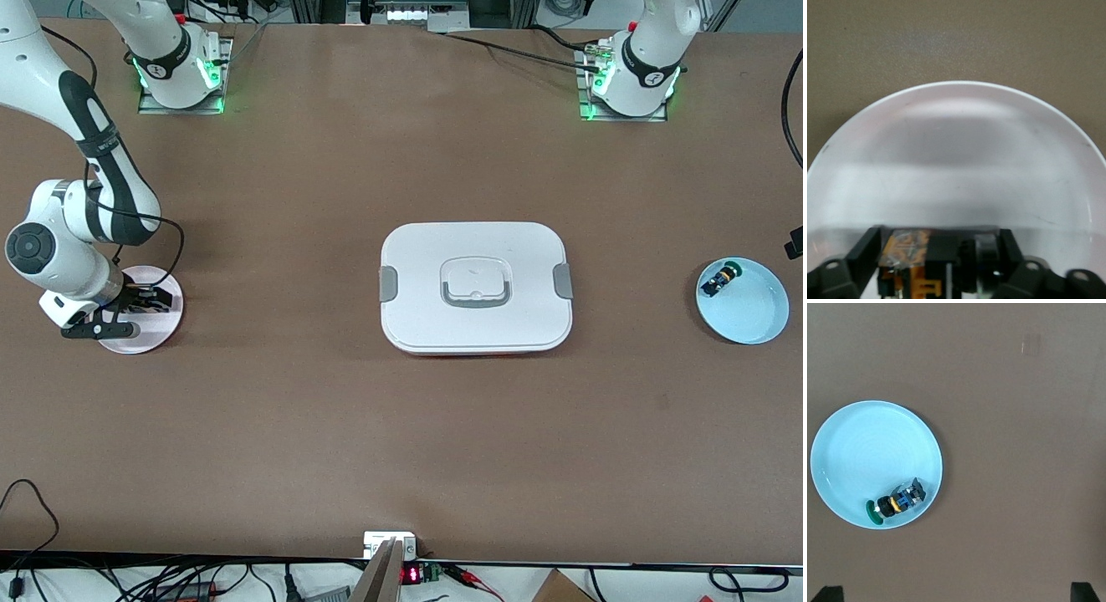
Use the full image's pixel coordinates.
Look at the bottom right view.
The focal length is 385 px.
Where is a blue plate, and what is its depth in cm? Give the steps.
Location: (856, 451)
Opposite edges: (810, 464), (943, 464)
Apparent size = 943 - 810 = 133 px
Real size ~ 18.9 cm
Distance from the camera = focal length * real size / apparent size = 385 * 18.9 / 133 = 54.7 cm
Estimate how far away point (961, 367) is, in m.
0.533
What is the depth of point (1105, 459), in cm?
55.5
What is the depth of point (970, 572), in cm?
58.7
